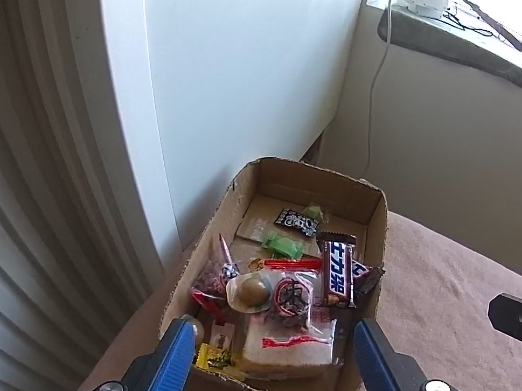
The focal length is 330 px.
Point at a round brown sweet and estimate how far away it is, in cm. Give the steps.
Pixel: (252, 291)
Edge pixels: (241, 303), (264, 280)
Apparent size = √((264 - 241)² + (303 - 280)²) = 33 px
True size ≈ 2.9 cm
Distance = focal length · true size / apparent size = 330 · 2.9 / 33 = 29.0 cm
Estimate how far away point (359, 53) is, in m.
0.663
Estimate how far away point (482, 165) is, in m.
0.682
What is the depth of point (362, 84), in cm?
71.0
